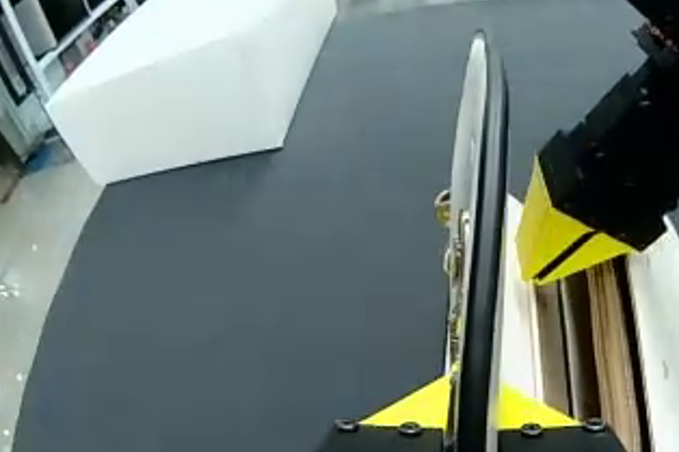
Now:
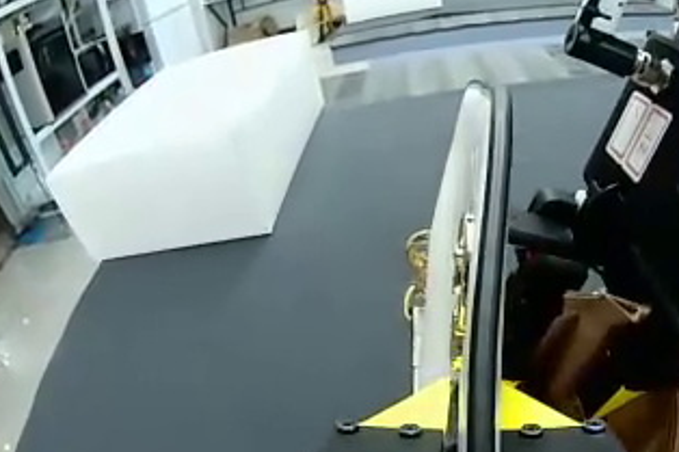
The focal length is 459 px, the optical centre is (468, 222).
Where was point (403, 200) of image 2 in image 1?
[421, 112]
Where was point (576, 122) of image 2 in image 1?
[601, 42]
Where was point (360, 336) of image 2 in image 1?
[376, 257]
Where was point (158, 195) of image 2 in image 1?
[164, 114]
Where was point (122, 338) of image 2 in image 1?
[128, 266]
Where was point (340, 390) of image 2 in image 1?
[360, 318]
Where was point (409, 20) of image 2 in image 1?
out of view
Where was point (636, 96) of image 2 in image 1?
moved
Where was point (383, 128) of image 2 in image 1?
[400, 37]
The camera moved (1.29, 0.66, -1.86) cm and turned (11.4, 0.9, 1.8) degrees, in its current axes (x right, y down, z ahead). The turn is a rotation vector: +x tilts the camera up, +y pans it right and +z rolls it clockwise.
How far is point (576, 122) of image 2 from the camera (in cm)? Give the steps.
Same point in image 1: (601, 42)
Lens distortion: too large to triangulate
Depth by eye: about 63.6 cm
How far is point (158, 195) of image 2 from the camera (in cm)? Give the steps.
Same point in image 1: (164, 114)
Lens distortion: too large to triangulate
Depth by eye: about 44.8 cm
